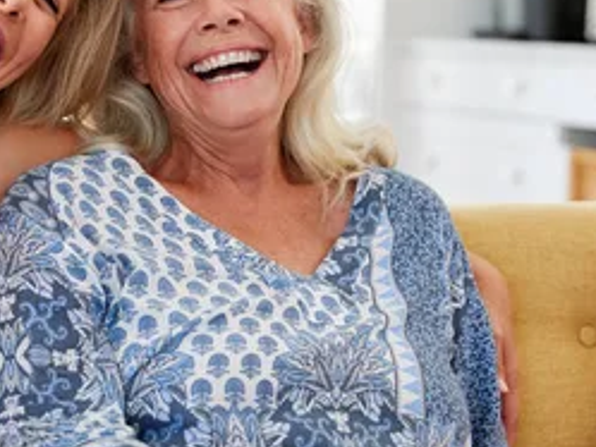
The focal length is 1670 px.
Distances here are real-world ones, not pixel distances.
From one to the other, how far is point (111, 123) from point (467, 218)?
16.5 inches

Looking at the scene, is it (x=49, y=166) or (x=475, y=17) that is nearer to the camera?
(x=49, y=166)

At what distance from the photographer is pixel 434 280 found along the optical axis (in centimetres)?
175

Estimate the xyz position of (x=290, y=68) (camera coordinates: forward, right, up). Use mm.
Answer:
(1837, -8, 171)

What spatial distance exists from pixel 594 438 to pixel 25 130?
713 millimetres

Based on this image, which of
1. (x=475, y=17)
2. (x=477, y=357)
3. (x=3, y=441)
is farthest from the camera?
(x=475, y=17)

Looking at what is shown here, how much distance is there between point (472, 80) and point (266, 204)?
3682 millimetres

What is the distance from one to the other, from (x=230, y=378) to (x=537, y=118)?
3.67m

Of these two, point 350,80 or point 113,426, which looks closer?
point 113,426

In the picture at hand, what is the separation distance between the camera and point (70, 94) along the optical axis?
1810 millimetres

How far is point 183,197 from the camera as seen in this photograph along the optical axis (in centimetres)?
176

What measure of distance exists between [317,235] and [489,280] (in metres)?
0.20

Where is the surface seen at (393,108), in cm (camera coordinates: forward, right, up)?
(588, 33, 40)

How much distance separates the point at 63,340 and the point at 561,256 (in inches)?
25.6

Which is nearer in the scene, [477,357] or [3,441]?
[3,441]

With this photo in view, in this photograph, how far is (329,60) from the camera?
6.35ft

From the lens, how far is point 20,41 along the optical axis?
5.42 ft

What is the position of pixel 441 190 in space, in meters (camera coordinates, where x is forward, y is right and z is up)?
(5.71, 0.49, 0.11)

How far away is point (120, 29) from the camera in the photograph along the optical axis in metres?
1.86

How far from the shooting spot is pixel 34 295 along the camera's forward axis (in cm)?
154

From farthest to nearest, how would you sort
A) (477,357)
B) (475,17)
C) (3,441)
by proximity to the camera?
(475,17)
(477,357)
(3,441)

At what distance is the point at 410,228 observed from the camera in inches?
70.7

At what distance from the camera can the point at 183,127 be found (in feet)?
6.00
